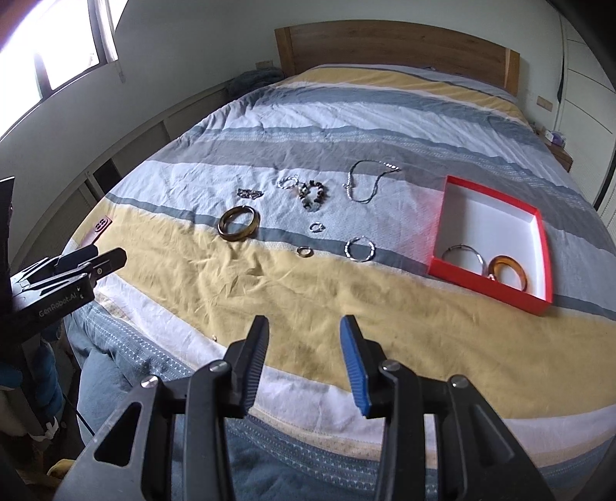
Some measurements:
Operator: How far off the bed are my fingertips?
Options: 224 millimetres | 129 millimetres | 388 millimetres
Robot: 129 millimetres
